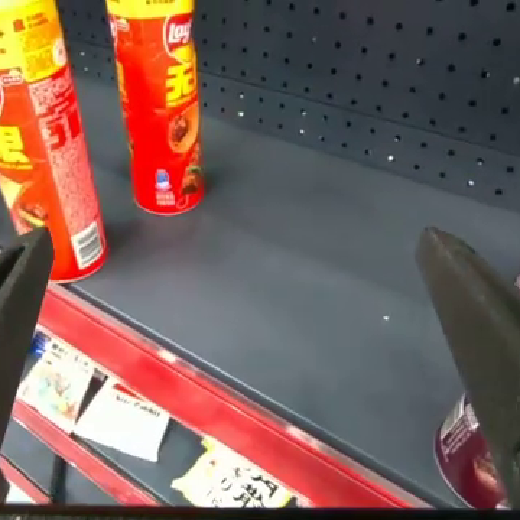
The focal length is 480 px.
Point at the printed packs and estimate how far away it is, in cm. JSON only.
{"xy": [97, 412], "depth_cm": 72.5}
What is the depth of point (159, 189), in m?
0.410
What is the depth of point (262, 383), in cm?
30.3
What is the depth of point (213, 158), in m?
0.499
